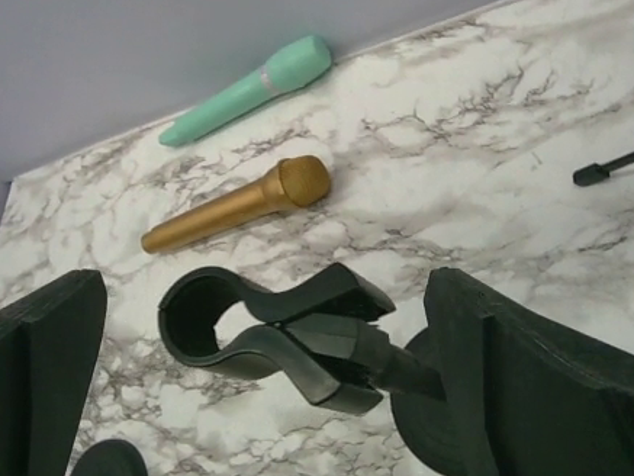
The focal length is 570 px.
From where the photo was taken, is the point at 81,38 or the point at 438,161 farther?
the point at 81,38

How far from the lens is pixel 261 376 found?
0.26m

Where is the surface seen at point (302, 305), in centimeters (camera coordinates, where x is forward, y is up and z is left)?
(22.1, -2.6, 0.6)

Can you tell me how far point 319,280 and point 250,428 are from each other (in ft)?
1.05

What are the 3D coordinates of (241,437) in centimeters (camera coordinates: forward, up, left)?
(50.0, -17.3, 6.6)

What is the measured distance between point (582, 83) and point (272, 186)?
0.877 feet

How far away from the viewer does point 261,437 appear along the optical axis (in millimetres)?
489

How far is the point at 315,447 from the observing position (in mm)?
460

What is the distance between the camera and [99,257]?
70.0 cm

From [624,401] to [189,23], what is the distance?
1.897 ft

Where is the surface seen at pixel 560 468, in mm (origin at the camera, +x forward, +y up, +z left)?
(81, -31, -33)

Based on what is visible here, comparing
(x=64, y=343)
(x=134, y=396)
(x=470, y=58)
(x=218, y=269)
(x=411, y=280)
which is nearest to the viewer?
(x=64, y=343)

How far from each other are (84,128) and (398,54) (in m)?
0.46

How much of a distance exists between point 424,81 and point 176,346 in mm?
371

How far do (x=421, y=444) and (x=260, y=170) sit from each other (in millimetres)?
315

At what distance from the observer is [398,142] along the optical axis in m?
0.52

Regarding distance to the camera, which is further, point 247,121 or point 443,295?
point 247,121

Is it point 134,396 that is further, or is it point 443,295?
point 134,396

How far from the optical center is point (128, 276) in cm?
65.7

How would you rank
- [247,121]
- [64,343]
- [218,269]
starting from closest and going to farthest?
[64,343] → [218,269] → [247,121]

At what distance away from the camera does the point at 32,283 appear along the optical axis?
76.2cm

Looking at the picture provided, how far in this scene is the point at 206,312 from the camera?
0.27m

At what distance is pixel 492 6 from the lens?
1.676ft
